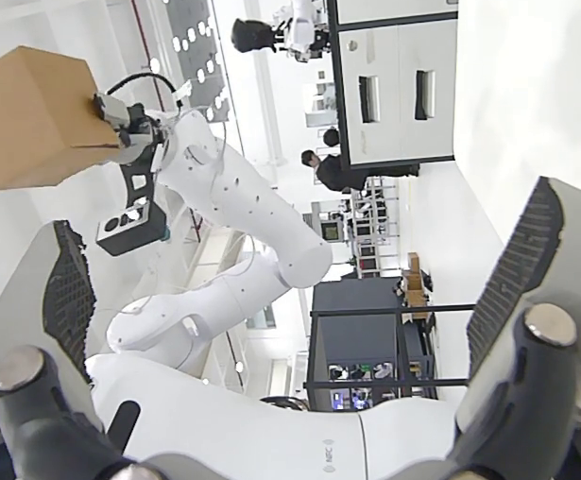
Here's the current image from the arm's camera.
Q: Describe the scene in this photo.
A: The view is turned on its side and shows a bright indoor workspace with a white robot whose arm is at a brown box. Two gripper fingers frame the lower part of the view, and a person in dark clothes is in the background near a pale cabinet and some shelving.
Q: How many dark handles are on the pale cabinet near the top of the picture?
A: Two
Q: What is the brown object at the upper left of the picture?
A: A cardboard box
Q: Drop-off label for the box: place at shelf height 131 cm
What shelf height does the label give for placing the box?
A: The label gives a shelf height of 131 cm.
Q: Distance of pixel 536,96 relative to the carton seen at 21,120? Report lengths in m. No need to be exact.
A: In the real scene, the carton seen at 21,120 and pixel 536,96 are separated by 0.5 meters, point to point.
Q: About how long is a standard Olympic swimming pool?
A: 50 metres
